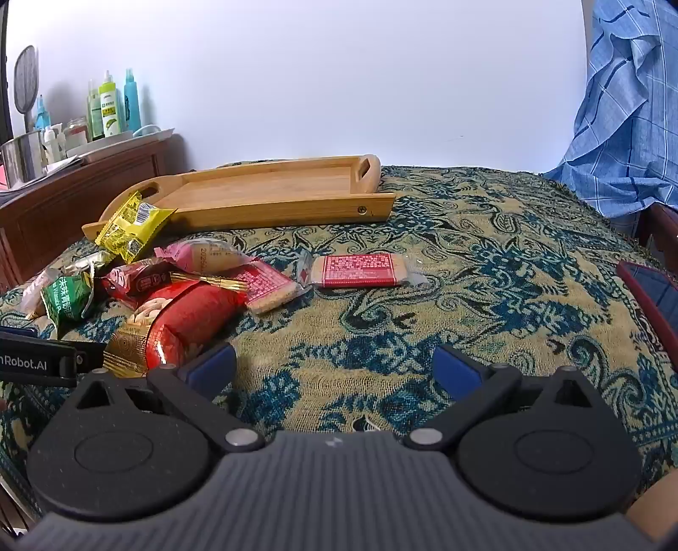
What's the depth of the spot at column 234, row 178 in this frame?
48.8 cm from the camera.

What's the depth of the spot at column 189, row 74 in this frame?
Roughly 60.7 cm.

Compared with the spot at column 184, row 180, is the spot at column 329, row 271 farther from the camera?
nope

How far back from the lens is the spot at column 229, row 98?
It's 63.2 cm away.

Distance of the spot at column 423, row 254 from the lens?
Around 23.7 cm.

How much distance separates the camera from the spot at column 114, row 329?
Close to 17.9 cm.

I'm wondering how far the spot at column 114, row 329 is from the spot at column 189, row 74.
Around 70.6 cm.

